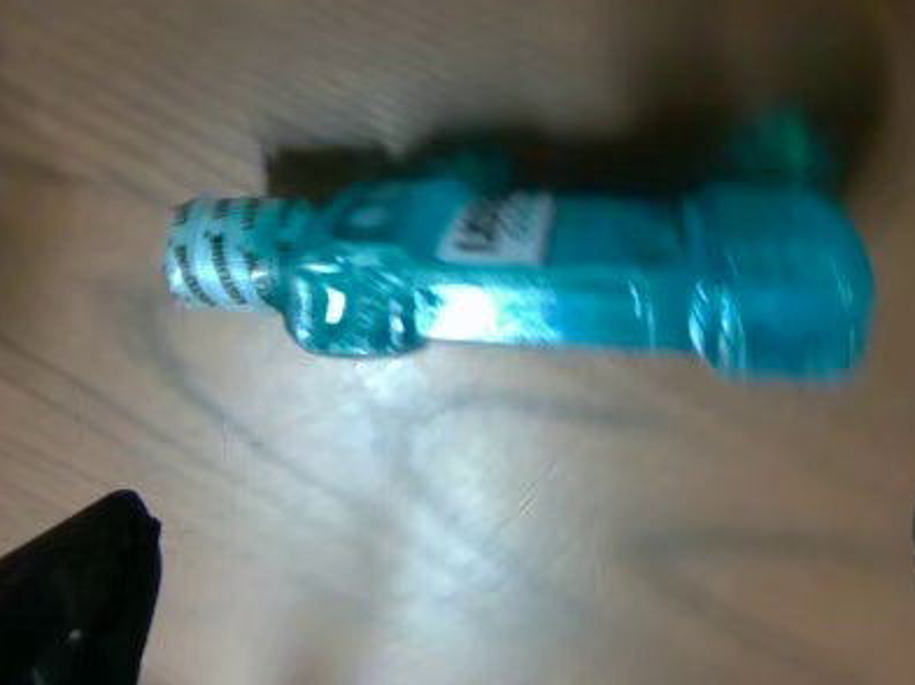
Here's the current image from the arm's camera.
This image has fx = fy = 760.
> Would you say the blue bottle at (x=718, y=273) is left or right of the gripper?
Right
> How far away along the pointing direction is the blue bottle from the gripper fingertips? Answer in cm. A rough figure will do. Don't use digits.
Eight centimetres
